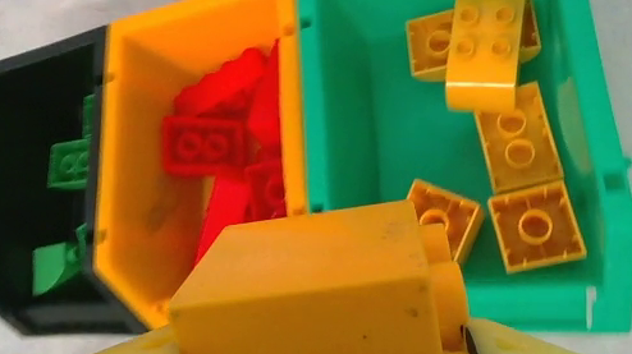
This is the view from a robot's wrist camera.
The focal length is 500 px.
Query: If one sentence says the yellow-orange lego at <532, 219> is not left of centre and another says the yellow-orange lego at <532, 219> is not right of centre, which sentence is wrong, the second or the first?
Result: the second
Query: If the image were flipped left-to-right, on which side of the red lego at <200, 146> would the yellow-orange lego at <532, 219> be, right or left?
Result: left
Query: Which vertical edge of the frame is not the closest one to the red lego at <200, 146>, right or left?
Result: right
